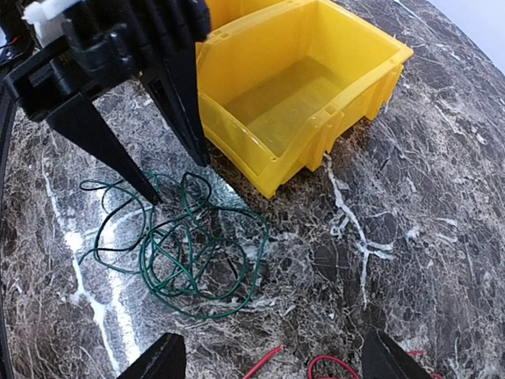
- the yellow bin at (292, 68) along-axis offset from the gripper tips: 27.9 cm
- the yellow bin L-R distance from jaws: 2.0 cm to the right
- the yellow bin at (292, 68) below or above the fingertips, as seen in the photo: above
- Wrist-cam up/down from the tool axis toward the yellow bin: up
